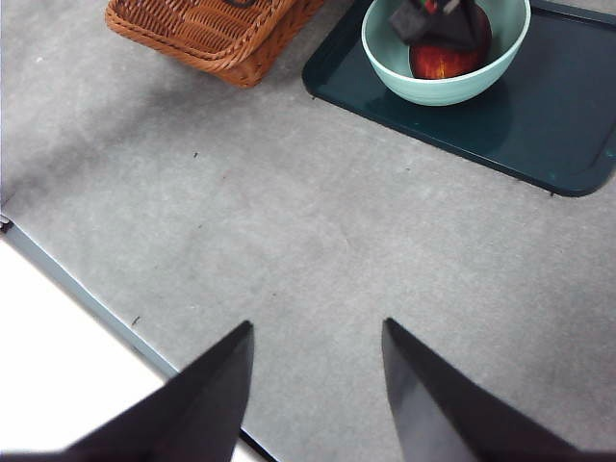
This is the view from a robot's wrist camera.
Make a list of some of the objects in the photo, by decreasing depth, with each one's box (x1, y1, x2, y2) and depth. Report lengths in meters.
brown wicker basket: [106, 0, 323, 88]; 0.359 m
light green bowl: [362, 0, 531, 106]; 0.359 m
dark green tray: [303, 0, 616, 196]; 0.325 m

